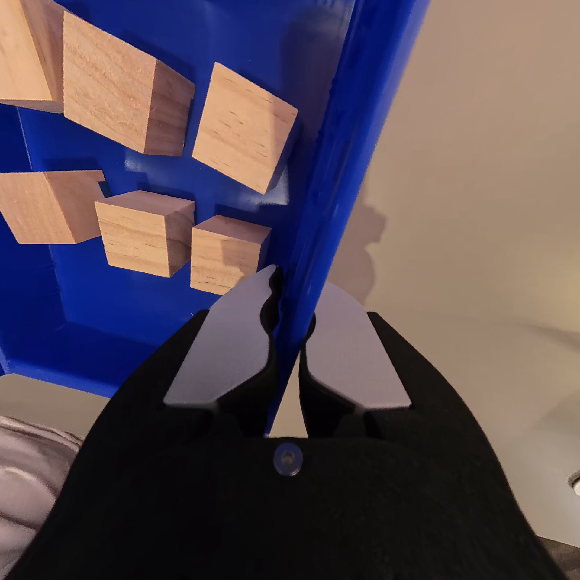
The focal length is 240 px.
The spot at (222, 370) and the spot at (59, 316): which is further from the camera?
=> the spot at (59, 316)
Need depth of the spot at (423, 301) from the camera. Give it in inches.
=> 7.3 inches
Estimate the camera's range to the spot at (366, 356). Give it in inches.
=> 3.0 inches
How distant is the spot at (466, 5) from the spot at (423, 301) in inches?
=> 6.3 inches
